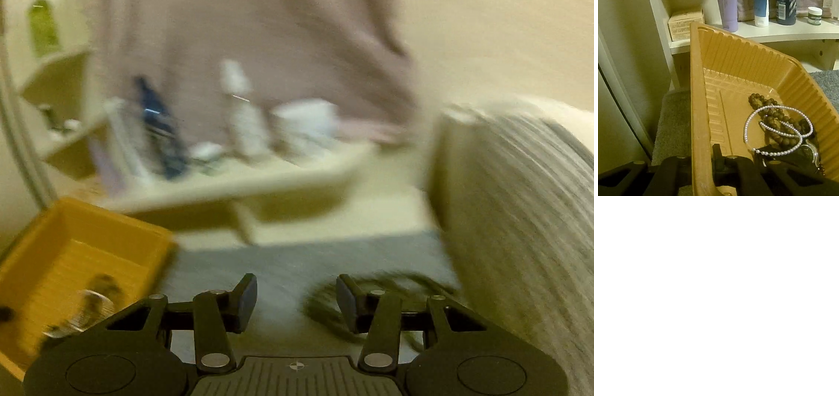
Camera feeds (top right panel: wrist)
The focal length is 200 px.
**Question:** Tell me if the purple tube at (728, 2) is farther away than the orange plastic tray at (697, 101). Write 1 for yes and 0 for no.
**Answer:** 1

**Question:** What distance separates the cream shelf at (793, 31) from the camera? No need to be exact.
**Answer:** roughly 33 cm

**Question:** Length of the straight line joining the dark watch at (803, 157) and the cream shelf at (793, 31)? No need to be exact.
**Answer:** roughly 23 cm

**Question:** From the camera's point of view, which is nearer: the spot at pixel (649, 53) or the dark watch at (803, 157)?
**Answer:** the dark watch at (803, 157)

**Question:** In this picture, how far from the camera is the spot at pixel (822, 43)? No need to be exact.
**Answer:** roughly 39 cm

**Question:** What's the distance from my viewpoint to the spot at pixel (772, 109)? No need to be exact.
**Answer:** roughly 28 cm

